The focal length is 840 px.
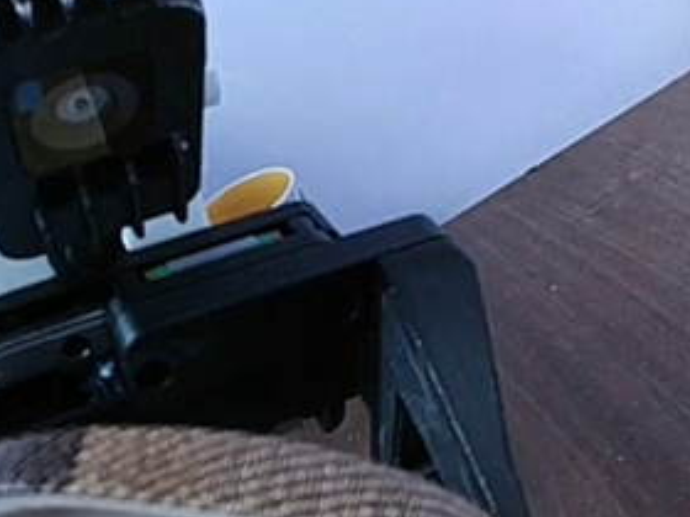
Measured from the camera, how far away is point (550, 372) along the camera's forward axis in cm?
48.6

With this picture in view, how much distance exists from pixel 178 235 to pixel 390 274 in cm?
4.5

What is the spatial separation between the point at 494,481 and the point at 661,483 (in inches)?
11.32

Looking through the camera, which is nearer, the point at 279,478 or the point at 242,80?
the point at 279,478

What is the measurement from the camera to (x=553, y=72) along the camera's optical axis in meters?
0.731

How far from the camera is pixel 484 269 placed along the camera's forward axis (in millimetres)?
604

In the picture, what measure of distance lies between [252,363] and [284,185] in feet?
1.484

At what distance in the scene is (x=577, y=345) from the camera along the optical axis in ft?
1.627

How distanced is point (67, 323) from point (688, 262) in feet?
1.459

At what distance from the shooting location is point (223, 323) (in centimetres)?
15.5

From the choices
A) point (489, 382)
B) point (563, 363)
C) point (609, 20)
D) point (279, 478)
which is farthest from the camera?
point (609, 20)

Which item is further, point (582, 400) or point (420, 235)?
point (582, 400)

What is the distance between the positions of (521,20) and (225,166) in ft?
0.939

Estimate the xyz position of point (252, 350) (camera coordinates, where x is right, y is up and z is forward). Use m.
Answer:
(-0.018, -0.018, 0.162)

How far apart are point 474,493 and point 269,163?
56.3 centimetres

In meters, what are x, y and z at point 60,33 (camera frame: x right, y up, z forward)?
(-0.032, 0.027, 0.092)

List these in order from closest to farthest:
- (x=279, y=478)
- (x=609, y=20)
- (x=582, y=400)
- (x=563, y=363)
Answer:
(x=279, y=478), (x=582, y=400), (x=563, y=363), (x=609, y=20)

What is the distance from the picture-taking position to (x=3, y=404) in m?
0.158

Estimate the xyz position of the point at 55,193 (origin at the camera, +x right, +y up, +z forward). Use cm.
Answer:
(-4.1, 1.0, 11.6)

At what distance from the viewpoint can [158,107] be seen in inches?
4.35

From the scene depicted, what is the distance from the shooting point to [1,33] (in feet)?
0.293

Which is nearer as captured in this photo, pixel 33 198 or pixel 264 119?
pixel 33 198

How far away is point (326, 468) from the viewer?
0.204 feet
